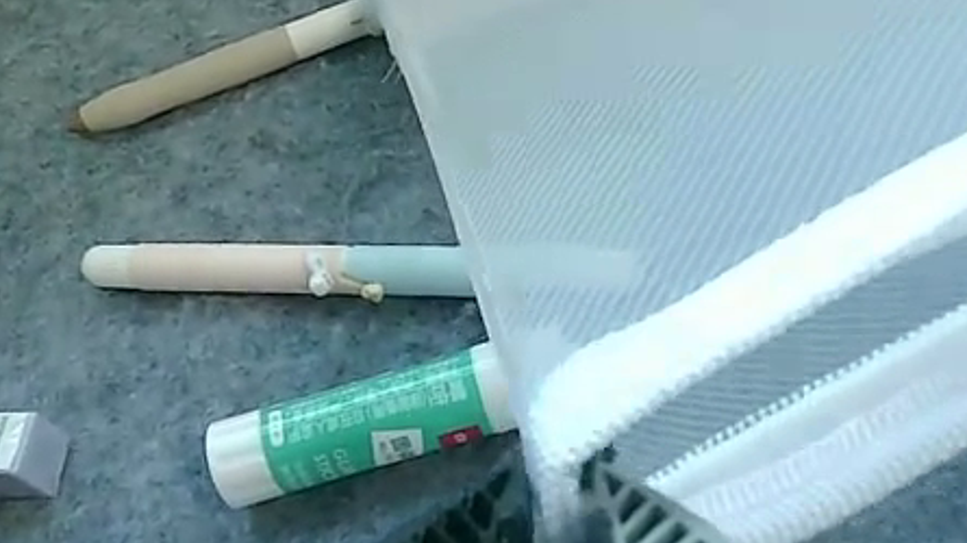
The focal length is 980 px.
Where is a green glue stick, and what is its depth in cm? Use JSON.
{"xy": [357, 428], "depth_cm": 20.1}
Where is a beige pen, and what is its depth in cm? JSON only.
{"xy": [222, 68], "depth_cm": 27.1}
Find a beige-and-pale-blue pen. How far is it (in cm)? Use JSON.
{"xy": [279, 266], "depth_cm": 23.1}
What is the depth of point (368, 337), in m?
0.231
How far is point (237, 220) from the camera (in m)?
0.254
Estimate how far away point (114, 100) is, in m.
0.269
